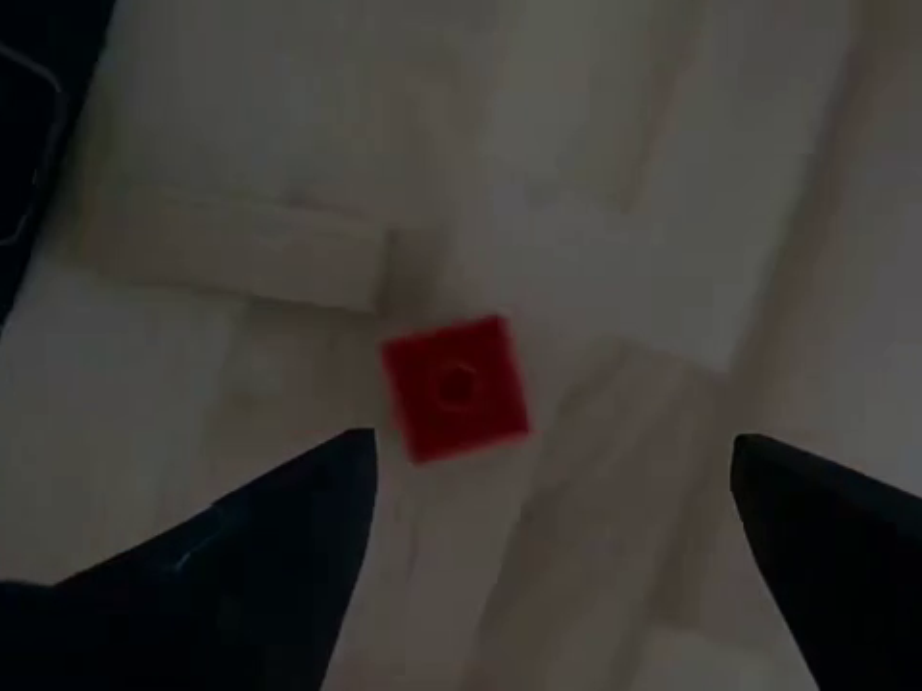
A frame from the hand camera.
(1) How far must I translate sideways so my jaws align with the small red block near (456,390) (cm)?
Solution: Should be 2.2 centimetres left.
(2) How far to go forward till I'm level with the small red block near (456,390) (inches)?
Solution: 1.8 inches.
